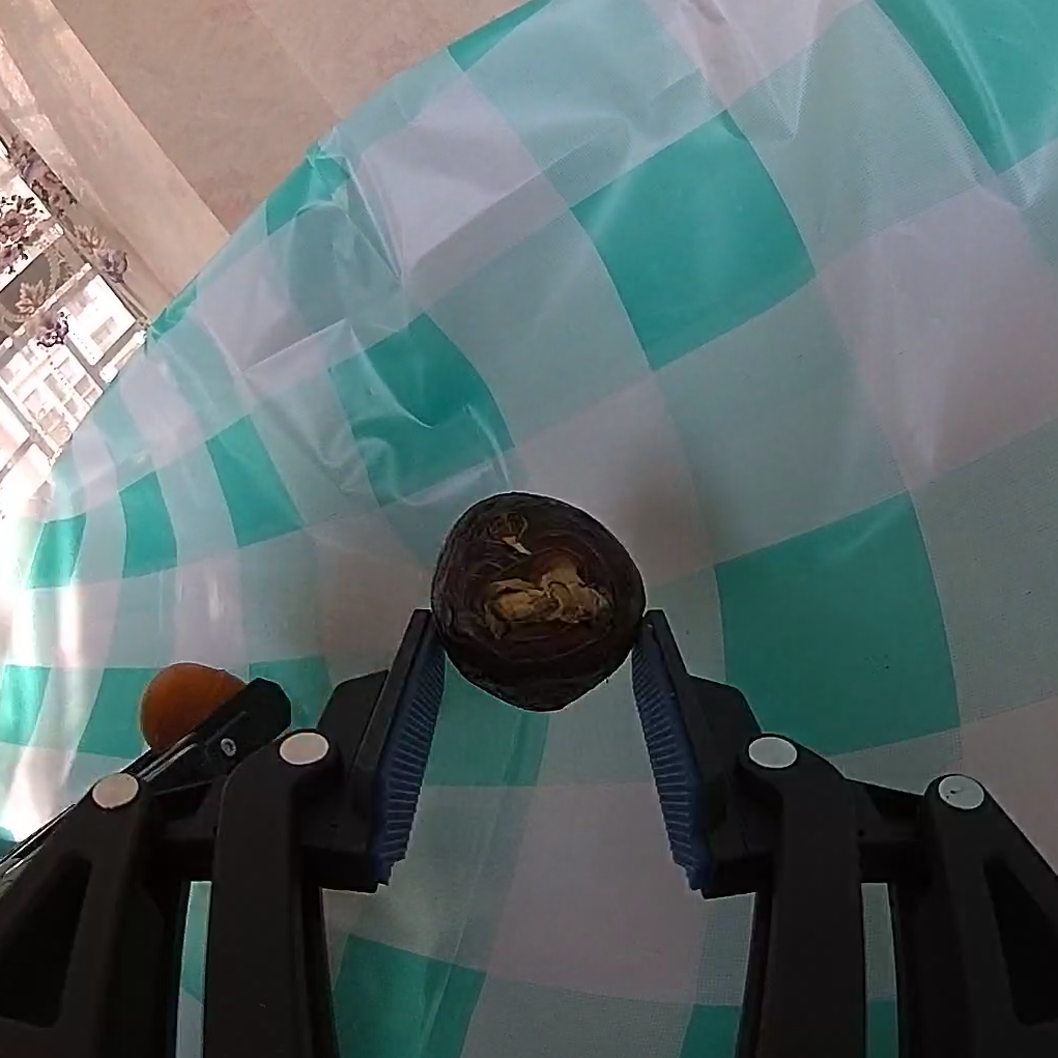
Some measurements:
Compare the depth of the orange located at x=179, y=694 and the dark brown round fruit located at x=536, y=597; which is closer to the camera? the dark brown round fruit
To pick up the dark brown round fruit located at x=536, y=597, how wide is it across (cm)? 4.0 centimetres
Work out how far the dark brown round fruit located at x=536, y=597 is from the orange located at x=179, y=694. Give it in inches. 5.7 inches
